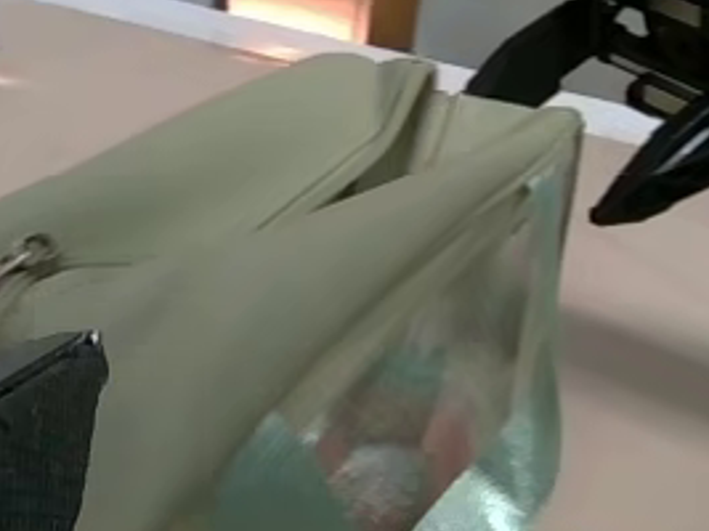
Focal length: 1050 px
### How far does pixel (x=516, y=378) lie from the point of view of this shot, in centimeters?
About 27.5 cm.

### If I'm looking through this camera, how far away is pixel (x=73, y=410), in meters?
About 0.095 m.

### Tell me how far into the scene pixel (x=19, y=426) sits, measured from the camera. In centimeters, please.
About 8.3 cm.

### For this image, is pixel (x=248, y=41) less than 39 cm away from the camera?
No.

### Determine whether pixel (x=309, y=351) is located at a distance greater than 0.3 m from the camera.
No.

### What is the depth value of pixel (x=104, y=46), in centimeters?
About 76.6 cm.

